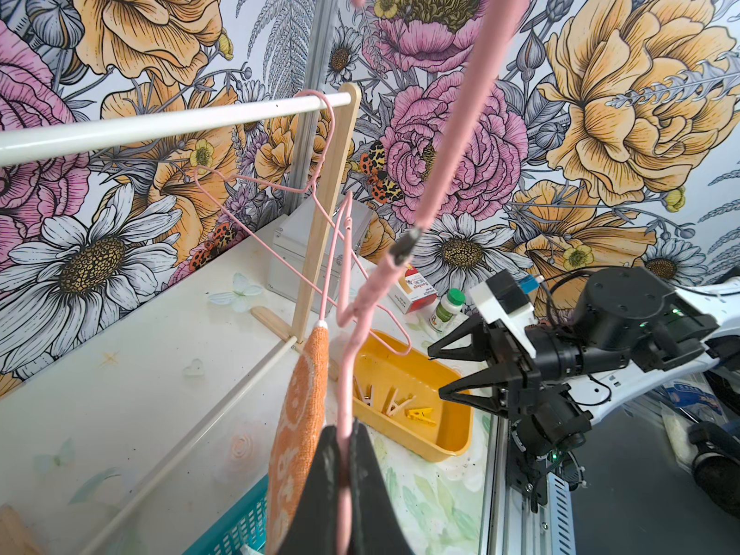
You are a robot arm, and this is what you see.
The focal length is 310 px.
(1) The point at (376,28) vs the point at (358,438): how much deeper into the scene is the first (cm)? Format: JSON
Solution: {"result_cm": 59.9}
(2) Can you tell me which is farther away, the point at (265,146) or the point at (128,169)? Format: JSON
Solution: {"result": "point at (265,146)"}
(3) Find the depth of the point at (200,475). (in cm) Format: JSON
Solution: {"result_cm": 43.9}
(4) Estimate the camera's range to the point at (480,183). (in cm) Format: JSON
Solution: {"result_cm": 75.7}
